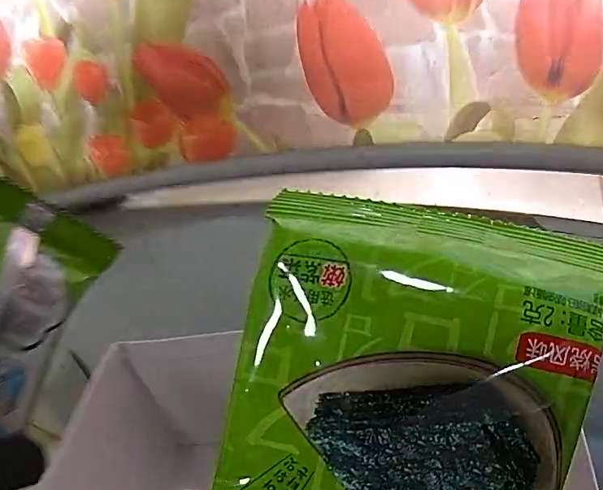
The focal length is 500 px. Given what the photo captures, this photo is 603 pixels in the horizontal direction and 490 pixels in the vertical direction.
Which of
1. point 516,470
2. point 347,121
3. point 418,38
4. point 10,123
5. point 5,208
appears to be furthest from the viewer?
point 10,123

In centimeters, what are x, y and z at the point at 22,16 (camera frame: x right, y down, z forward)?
(-28.4, -25.5, 42.2)

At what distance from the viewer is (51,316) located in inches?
10.09

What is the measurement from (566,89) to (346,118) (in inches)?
6.54

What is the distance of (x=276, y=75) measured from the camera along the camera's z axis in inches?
15.06

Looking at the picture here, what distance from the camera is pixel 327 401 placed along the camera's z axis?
80 millimetres

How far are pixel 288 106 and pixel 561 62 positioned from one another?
208 mm

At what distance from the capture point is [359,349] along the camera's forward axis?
3.18 inches

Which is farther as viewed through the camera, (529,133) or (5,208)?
(529,133)

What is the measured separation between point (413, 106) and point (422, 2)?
0.082 m

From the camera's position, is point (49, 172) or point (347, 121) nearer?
point (347, 121)

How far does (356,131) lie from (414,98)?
55mm

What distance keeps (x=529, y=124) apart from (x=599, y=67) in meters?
0.070

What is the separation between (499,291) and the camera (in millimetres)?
76

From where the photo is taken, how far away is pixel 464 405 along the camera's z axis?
0.245 ft

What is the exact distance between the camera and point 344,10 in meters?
0.336

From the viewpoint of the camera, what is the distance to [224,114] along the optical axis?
1.367ft

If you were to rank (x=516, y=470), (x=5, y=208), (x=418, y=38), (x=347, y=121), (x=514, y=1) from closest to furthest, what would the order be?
(x=516, y=470) < (x=5, y=208) < (x=514, y=1) < (x=418, y=38) < (x=347, y=121)

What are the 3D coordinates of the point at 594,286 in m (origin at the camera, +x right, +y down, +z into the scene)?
(0.048, 0.005, 0.073)

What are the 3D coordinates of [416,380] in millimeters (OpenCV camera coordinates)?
(19, 22, 77)

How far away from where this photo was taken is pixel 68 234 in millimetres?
257

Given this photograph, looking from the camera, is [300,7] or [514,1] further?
[300,7]

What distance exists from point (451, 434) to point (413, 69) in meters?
0.320
